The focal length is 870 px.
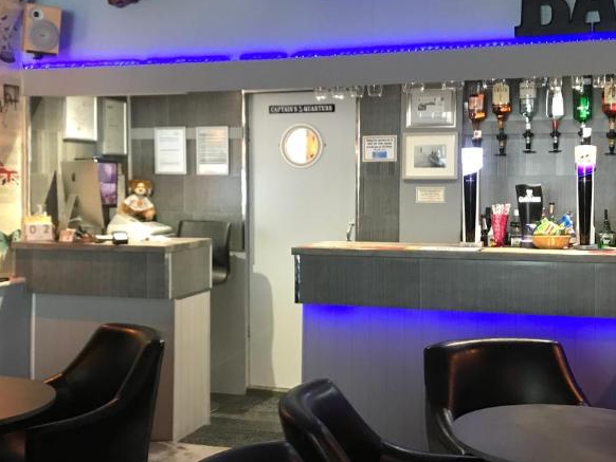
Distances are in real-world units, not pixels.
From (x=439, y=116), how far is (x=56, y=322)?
2.89m

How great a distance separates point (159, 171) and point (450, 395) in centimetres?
377

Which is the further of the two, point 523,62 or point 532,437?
point 523,62

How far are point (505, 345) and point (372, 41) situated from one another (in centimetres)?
249

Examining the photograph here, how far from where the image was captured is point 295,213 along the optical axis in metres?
6.58

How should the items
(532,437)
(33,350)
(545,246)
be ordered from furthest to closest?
(33,350), (545,246), (532,437)

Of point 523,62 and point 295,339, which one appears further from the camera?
point 295,339

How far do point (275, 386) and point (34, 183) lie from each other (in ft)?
7.74

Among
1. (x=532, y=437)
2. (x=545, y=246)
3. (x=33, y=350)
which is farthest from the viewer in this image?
(x=33, y=350)

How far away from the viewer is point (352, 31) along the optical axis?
5617 millimetres

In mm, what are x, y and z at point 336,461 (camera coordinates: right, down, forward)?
(82, 676, 2562)

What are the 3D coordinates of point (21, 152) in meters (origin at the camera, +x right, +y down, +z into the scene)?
(-1.97, -0.54, 5.99)

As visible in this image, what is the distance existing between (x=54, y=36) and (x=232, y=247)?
1981 millimetres

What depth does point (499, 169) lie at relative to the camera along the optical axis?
5.79 m

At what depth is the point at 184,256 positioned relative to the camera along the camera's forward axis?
18.0ft

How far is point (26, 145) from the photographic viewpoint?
19.8ft

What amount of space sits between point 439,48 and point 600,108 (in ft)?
3.60

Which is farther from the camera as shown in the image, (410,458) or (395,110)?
(395,110)

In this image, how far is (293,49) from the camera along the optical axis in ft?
18.8

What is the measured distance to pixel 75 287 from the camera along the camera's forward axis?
220 inches

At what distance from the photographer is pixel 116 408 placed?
144 inches

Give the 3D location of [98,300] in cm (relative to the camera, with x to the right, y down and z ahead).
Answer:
(-134, 45, 557)

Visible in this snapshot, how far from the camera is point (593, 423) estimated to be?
3.00 metres
